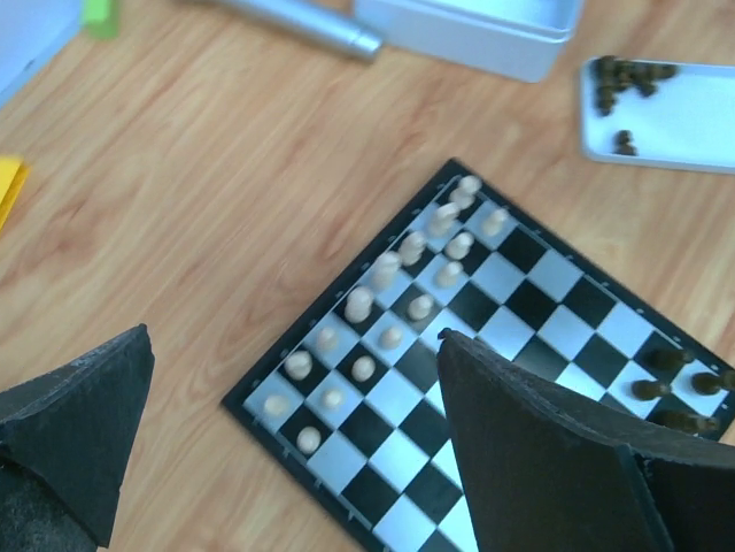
[request] Distance from the jaw tips to the dark pawn at (647, 390) along the approach axis in centimeters? Format: JSON
[reply] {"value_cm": 8.3}
[request] I want to know how far the board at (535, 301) is from the camera. Measure in centimeters. Format: JSON
[reply] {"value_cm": 38.6}
[request] Right or left: which way to slide the gripper toward the board? Format: JSON
[reply] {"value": "right"}
